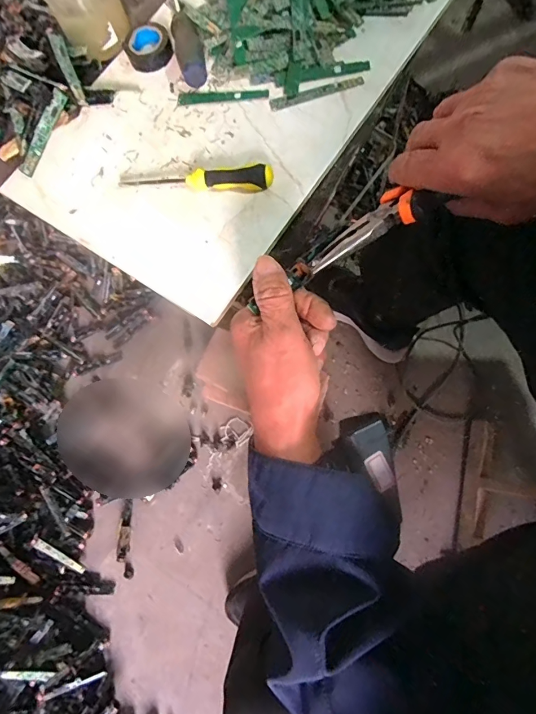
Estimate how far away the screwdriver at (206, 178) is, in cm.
40.6
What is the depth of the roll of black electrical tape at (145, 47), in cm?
46.4
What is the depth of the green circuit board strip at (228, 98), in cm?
44.6
